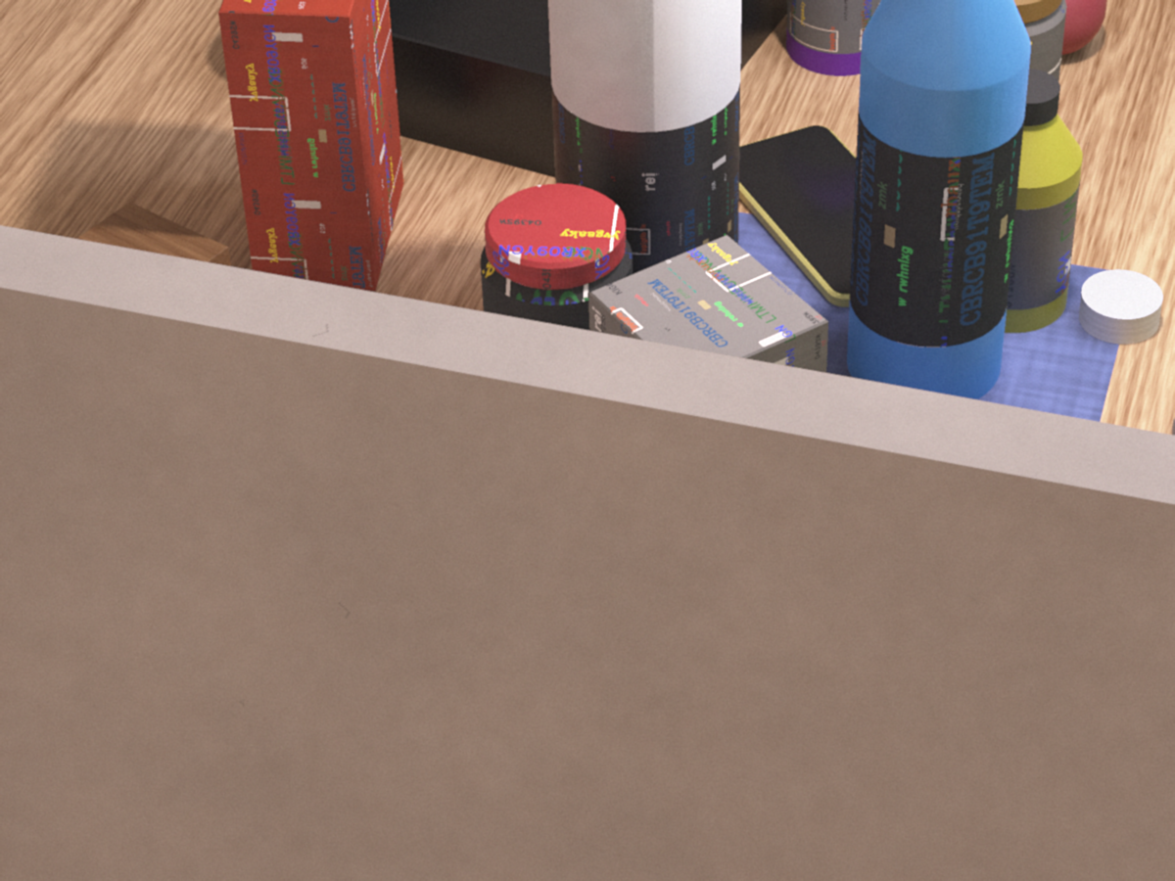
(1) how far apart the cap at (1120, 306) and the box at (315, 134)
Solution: 0.41 meters
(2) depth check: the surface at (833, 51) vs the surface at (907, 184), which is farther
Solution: the surface at (833, 51)
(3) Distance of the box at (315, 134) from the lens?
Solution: 1.36 meters
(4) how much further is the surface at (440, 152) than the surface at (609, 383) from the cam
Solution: 0.96 meters
